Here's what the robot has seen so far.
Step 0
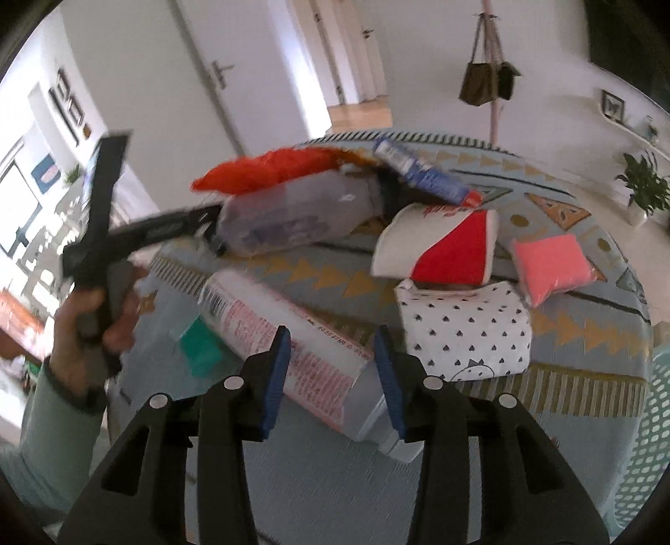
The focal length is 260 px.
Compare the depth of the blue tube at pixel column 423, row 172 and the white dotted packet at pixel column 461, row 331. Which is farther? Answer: The blue tube
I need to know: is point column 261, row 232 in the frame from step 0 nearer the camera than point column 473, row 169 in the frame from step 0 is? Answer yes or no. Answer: Yes
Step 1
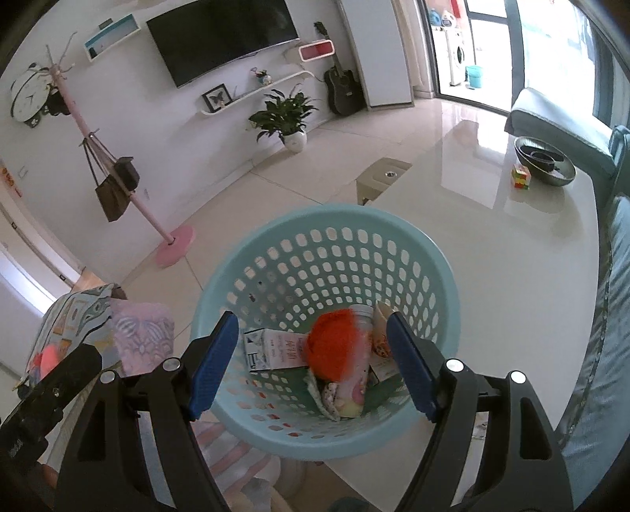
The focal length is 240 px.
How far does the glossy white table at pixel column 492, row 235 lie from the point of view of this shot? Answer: 437 mm
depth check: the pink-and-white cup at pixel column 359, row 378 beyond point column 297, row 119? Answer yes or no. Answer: No
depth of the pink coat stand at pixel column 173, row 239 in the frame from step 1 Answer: 1489 mm
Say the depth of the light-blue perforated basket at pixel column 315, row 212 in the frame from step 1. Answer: 286 mm
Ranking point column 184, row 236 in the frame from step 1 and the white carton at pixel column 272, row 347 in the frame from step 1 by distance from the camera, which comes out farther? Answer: Point column 184, row 236 in the frame from step 1
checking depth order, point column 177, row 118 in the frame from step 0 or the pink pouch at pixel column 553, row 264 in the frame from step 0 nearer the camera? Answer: The pink pouch at pixel column 553, row 264 in the frame from step 0
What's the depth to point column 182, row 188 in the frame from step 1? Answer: 1530 mm
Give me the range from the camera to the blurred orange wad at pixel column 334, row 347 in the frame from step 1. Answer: 316 mm
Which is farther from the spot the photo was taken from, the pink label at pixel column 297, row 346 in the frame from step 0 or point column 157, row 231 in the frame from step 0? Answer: Point column 157, row 231 in the frame from step 0
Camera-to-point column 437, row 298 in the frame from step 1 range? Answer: 198 mm
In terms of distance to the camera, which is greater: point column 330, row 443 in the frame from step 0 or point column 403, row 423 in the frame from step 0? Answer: Point column 330, row 443 in the frame from step 0
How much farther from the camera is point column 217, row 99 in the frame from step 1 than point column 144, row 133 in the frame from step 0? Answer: 423 mm
